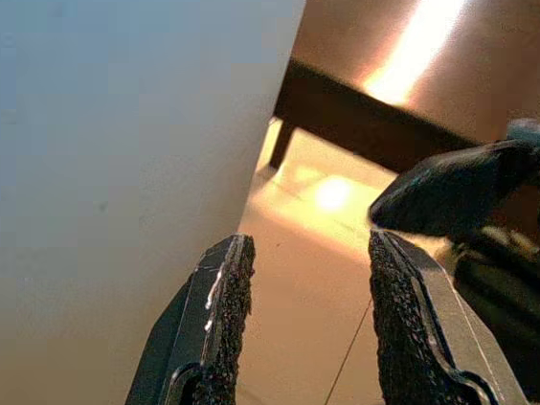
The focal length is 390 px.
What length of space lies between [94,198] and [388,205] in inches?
4.51

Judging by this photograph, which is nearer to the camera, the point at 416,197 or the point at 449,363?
the point at 449,363

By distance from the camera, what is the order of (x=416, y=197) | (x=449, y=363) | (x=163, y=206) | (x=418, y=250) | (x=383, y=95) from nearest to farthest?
(x=449, y=363)
(x=418, y=250)
(x=416, y=197)
(x=163, y=206)
(x=383, y=95)

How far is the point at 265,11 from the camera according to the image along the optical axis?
0.20 metres

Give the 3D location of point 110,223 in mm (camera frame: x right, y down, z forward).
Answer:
(-73, 10, 178)

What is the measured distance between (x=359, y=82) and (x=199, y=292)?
0.27 metres

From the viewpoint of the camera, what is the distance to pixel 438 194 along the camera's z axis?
0.14 metres

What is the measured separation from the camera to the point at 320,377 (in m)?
0.82

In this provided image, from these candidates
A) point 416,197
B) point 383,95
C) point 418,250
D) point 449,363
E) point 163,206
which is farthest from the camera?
point 383,95

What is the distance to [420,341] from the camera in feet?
0.24

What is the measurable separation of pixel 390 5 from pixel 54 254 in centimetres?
42.9

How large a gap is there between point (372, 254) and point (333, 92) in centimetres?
23.4

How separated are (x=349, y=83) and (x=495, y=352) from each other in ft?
0.87

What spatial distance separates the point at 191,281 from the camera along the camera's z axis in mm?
84

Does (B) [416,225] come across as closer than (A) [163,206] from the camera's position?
Yes

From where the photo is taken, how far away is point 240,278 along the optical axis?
98mm

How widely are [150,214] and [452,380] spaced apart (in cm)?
17.6

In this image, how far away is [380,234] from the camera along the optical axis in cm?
10.4

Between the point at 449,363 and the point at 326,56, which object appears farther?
the point at 326,56

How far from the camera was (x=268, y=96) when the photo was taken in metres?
0.28

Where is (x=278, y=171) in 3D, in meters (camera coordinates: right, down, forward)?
(0.024, -0.092, 1.169)

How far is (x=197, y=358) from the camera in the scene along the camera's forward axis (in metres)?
0.07

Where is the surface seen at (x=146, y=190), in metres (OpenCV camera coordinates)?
(-0.061, -0.006, 0.193)
